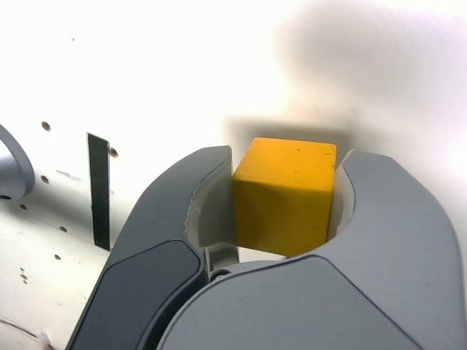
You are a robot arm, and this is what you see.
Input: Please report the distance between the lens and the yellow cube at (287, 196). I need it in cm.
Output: About 11 cm.
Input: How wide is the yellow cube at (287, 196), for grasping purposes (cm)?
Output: About 4 cm.
